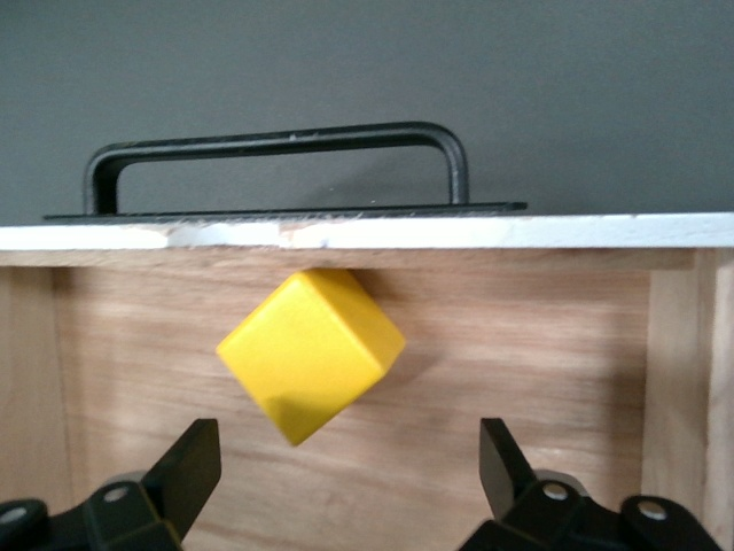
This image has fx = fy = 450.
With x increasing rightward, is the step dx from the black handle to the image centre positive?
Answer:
yes
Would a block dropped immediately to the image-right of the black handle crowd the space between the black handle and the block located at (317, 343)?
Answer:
yes
